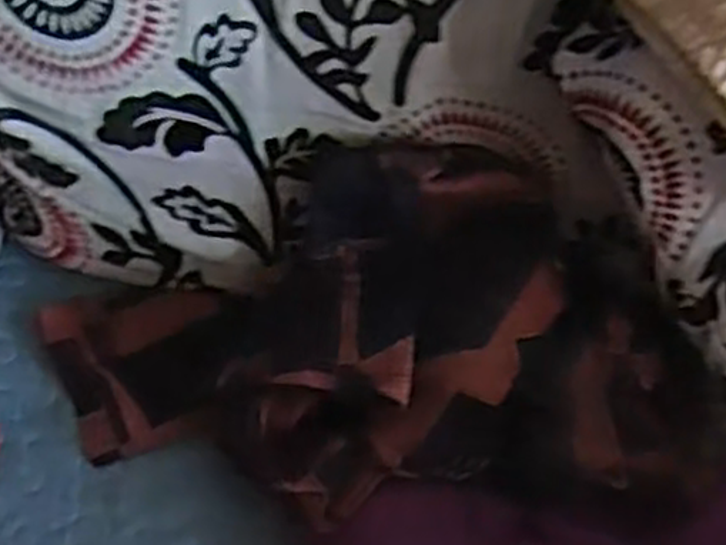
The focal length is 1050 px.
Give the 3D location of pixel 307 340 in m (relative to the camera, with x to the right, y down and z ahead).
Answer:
(-0.038, 0.046, 0.716)

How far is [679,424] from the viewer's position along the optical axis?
75.9 centimetres

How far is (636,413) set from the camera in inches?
28.23

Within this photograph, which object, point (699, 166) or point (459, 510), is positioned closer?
point (699, 166)

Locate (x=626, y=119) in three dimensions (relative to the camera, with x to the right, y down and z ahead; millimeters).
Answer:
(151, -88, 600)

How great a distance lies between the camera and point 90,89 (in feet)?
2.197

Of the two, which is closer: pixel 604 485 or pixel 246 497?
pixel 604 485

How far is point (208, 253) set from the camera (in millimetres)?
766

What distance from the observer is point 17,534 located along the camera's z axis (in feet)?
2.481

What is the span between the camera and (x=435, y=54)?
68.0cm

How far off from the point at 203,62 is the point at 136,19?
49 mm

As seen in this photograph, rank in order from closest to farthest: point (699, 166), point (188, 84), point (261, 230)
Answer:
point (699, 166) → point (188, 84) → point (261, 230)

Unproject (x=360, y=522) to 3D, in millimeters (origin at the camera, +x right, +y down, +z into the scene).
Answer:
(-2, 164, 696)

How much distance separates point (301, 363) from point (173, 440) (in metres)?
0.143

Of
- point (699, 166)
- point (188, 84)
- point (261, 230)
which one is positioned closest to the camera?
point (699, 166)

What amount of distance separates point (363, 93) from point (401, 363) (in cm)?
18.0

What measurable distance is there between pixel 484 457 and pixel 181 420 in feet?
0.770

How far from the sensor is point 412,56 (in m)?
0.676

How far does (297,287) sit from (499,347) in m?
0.152

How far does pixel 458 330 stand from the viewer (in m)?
0.688

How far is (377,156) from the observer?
0.690 m

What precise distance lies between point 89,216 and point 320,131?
18.3 centimetres
